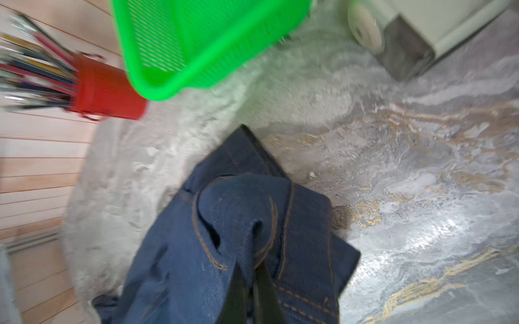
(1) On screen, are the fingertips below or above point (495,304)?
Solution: In the picture, the fingertips are above point (495,304).
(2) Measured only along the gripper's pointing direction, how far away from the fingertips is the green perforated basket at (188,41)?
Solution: Approx. 29.2 cm.
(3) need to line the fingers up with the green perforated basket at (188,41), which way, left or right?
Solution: The answer is left.
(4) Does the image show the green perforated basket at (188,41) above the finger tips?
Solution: Yes.
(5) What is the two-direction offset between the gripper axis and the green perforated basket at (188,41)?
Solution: Move 10.5 cm left and 11.9 cm up.
